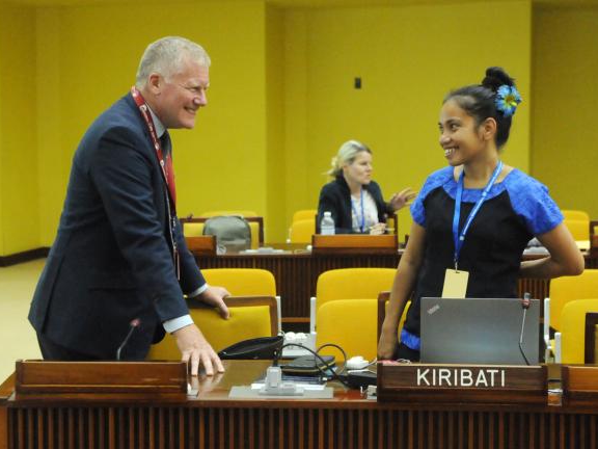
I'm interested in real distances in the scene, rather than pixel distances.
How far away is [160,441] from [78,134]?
34.5 ft

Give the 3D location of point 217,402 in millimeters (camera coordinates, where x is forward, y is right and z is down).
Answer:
(2572, -197, 430)

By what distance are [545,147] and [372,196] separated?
215 inches

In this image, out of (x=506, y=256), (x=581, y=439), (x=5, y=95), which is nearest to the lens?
(x=581, y=439)

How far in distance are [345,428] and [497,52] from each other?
9.93 meters

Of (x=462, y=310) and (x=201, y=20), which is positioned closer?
(x=462, y=310)

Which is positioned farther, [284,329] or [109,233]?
[284,329]

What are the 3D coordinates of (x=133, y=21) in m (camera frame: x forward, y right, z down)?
(12.26, -1.91, -2.34)

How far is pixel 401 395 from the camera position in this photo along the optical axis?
8.36 ft

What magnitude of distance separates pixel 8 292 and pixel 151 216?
7.77 metres

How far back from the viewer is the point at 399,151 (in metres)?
12.4

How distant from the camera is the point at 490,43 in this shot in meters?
12.0

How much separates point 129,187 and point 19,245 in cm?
1003

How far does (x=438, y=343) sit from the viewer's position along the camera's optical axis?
8.96 feet

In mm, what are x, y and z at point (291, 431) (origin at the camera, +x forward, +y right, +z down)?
(2580, -19, 502)

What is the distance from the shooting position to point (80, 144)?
9.23 ft

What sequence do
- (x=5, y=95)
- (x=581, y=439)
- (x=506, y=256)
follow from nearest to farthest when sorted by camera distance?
(x=581, y=439) < (x=506, y=256) < (x=5, y=95)

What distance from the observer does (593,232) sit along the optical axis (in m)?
7.79

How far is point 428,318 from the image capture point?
2.72 m

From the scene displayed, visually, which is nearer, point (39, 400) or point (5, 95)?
point (39, 400)

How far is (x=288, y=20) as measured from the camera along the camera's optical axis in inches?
495

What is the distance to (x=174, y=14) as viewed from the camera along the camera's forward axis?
12180 millimetres

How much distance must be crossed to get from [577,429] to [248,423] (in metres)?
0.79
